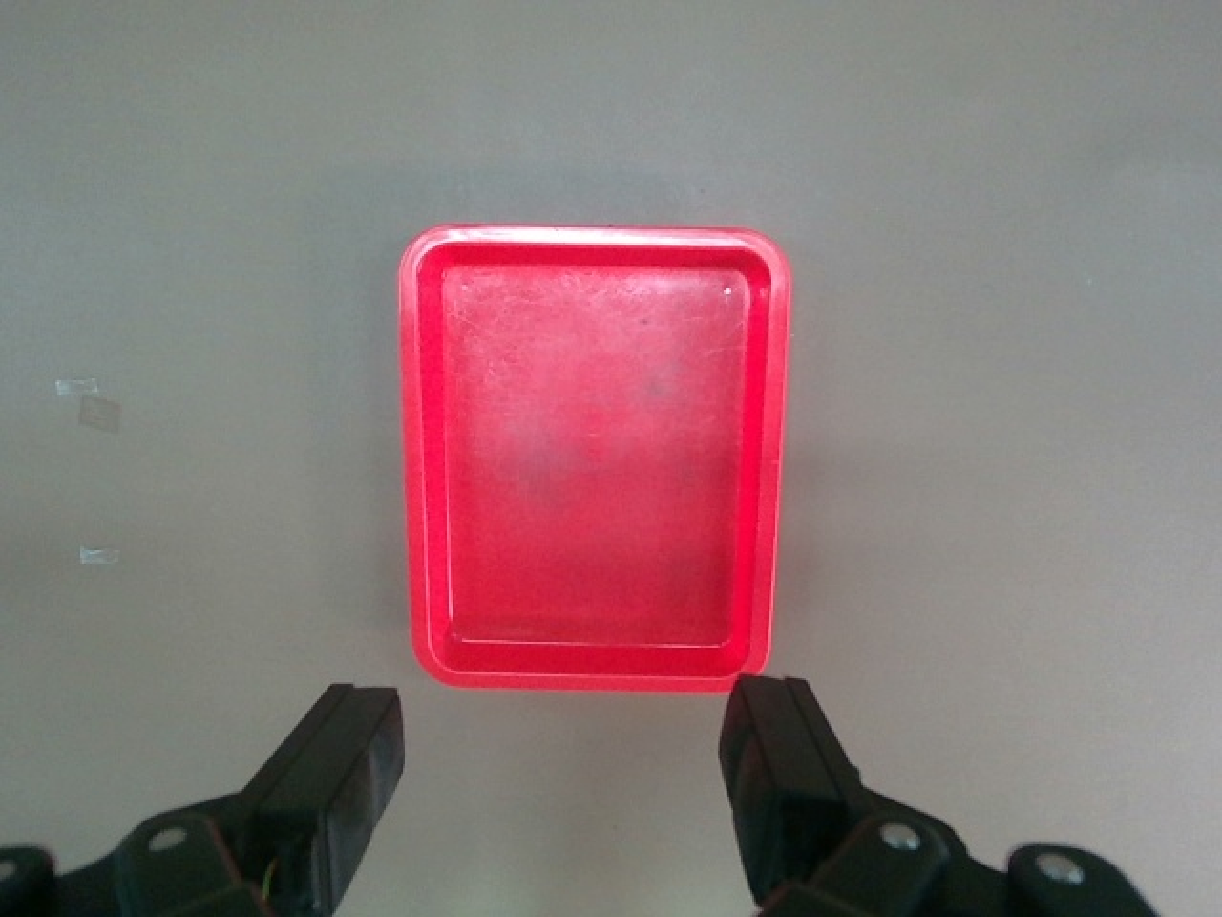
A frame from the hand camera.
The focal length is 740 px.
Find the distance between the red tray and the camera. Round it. 54 cm.
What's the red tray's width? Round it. 26 cm.
